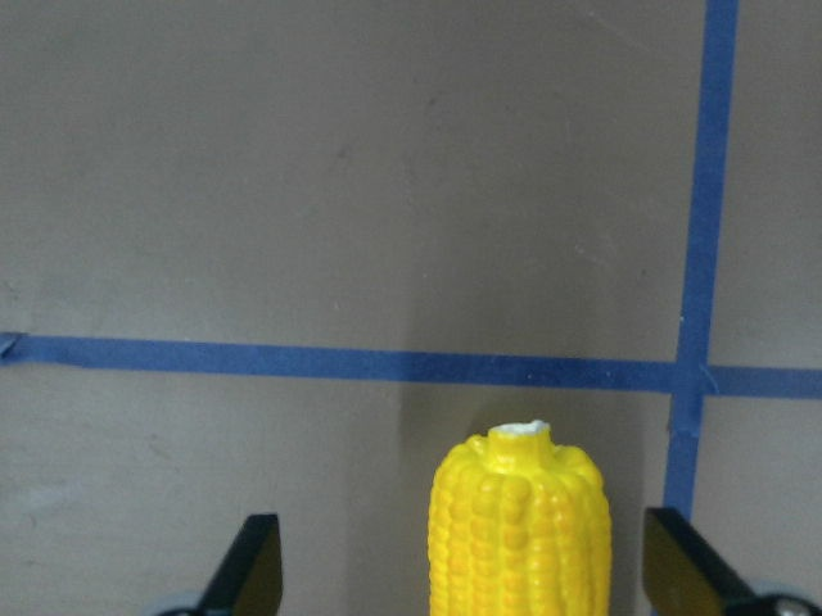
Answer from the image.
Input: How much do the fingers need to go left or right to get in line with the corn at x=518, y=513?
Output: 1.4 cm right
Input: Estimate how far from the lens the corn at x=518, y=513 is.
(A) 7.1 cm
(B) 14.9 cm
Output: B
